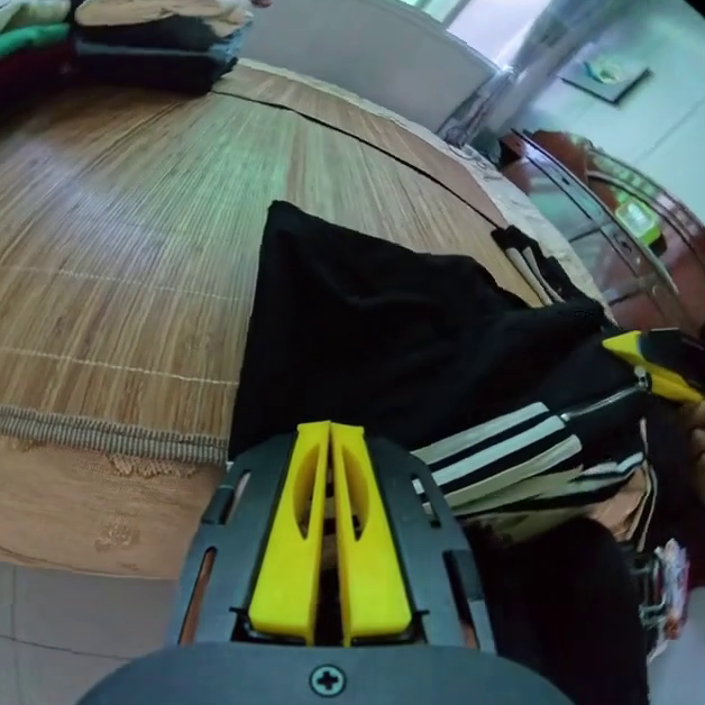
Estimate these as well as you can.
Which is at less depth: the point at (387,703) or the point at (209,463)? point at (387,703)
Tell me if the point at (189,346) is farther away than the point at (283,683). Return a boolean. True
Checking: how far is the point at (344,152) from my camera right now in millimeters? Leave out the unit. 602
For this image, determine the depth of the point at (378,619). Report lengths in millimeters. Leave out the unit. 50
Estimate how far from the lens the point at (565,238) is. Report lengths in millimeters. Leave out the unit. 1227
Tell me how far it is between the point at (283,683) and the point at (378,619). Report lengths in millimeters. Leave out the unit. 25
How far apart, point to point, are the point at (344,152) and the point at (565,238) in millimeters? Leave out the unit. 1143
